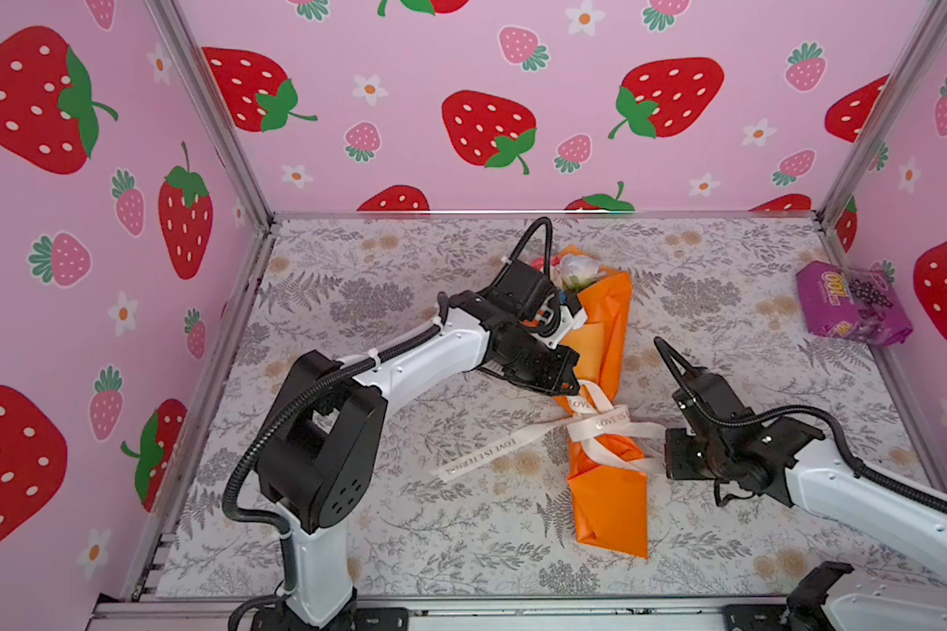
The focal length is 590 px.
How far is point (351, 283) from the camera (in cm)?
113.2
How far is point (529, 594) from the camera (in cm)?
79.6
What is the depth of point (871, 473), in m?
0.540
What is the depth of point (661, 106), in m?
1.090
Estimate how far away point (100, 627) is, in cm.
77.4
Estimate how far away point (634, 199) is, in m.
1.257
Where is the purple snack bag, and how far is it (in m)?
(851, 304), 1.021 m
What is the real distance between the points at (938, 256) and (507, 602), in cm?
85.0
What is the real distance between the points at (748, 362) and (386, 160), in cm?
77.3
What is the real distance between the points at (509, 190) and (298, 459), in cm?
82.2
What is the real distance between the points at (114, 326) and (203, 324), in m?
0.235
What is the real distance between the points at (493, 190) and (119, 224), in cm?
65.3
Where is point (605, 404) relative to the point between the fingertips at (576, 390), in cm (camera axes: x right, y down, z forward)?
4.3, 2.0, -0.2
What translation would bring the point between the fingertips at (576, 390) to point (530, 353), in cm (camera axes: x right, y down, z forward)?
-7.0, -6.9, -9.9
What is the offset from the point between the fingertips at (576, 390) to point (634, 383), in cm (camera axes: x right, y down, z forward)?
10.8, 1.0, 11.1
